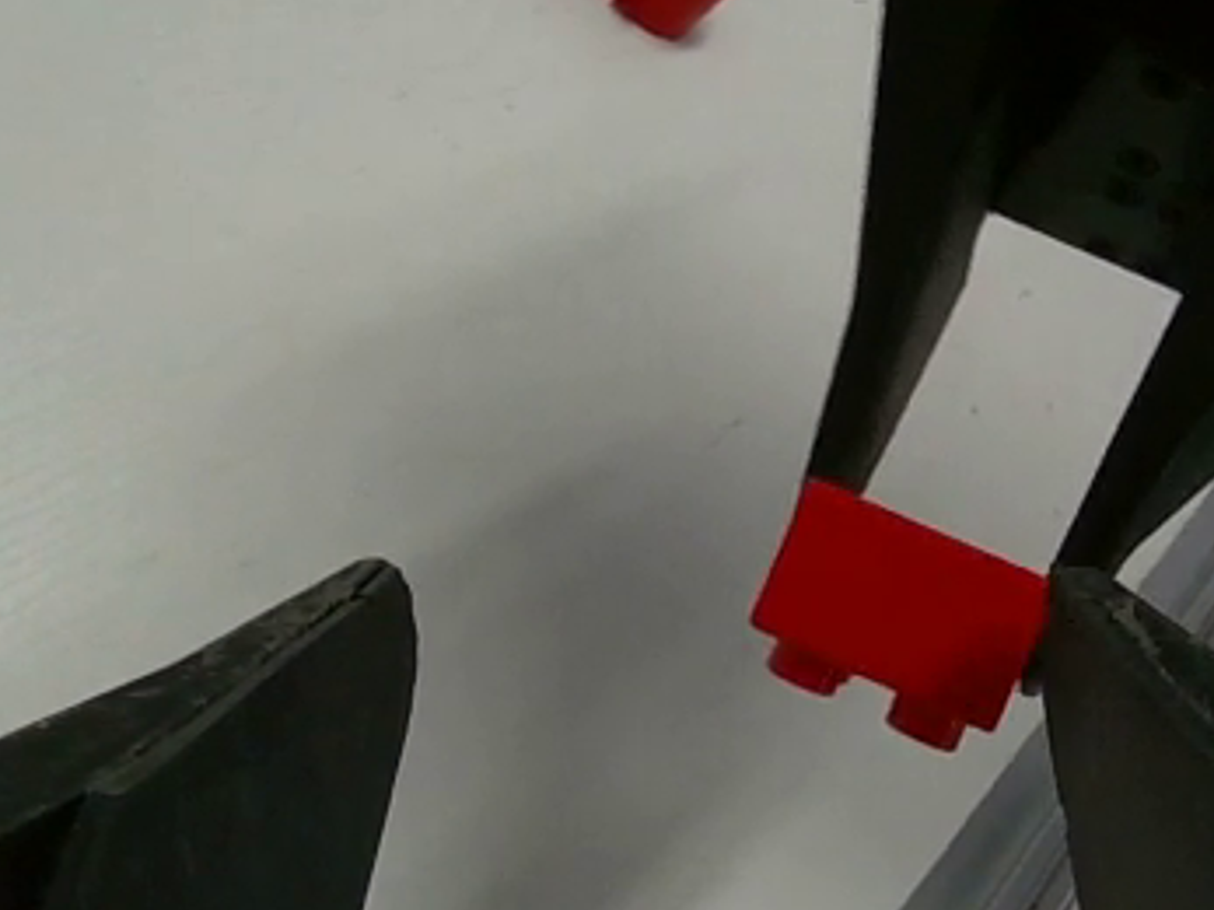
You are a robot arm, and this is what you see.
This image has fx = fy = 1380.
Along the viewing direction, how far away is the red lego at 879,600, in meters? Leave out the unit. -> 0.173
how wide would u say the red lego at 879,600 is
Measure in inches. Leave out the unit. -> 0.8
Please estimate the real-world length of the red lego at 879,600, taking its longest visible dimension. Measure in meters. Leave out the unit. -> 0.033
